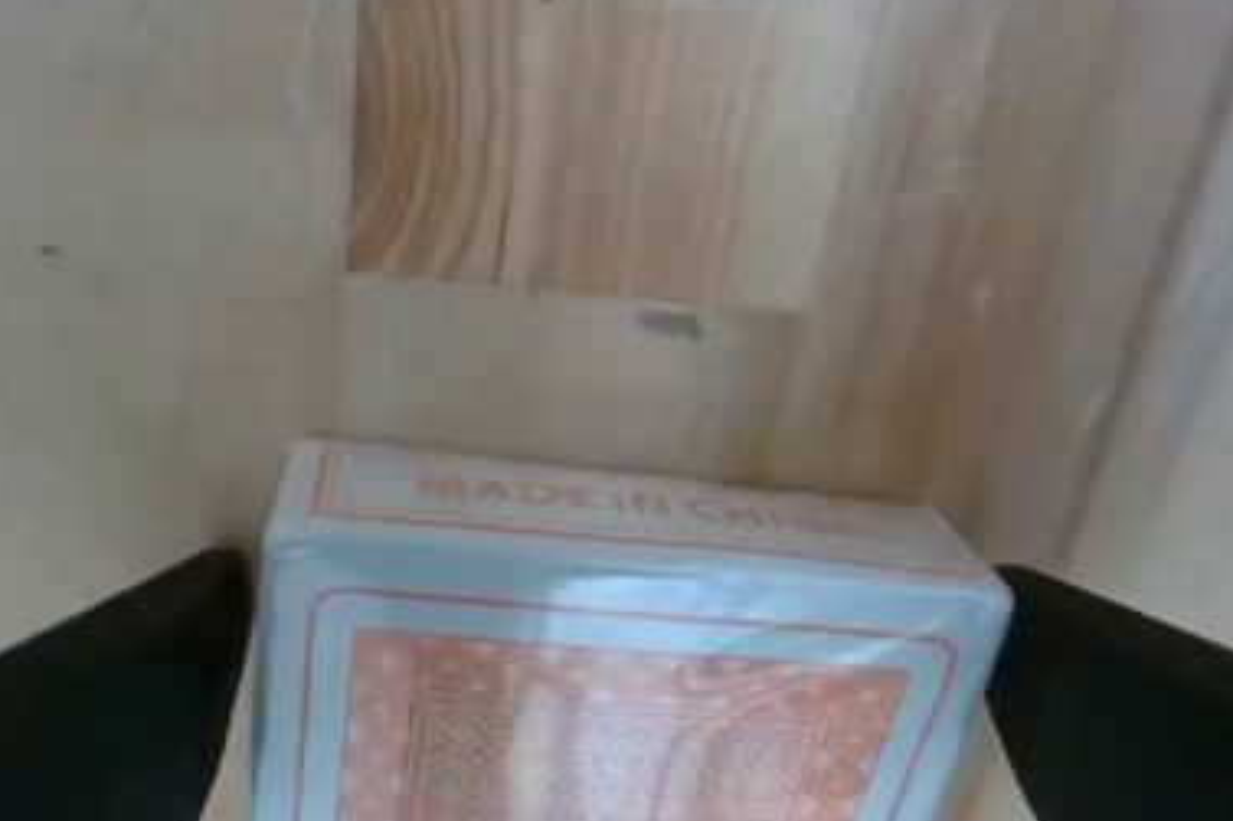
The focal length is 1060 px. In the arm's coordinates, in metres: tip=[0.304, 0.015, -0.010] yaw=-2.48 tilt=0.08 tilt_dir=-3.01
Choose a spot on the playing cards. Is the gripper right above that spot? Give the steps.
Playing cards: at (609, 727)
Going straight down, the gripper lands at: (615, 601)
Gap right in the picture ≈ 0.000 m
Gap up in the picture ≈ -0.014 m
Picture right, in the arm's axes = (cos(yaw), sin(yaw)) = (cos(-2.48), sin(-2.48)) = (-0.789, -0.614)
Picture up, in the arm's axes = (-sin(yaw), cos(yaw)) = (0.614, -0.789)
Move = gap right × picture right + gap up × picture up = 0.000 × (-0.789, -0.614) + (-0.014) × (0.614, -0.789) = (-0.009, 0.011) m
Goal = tip + move = (0.304, 0.015) + (-0.009, 0.011) = (0.295, 0.026) m
Distance to move = √((-0.009)² + 0.011²) = 0.014 m
Lined up (within 0.02 m)? 0.014 < 0.02, so yes
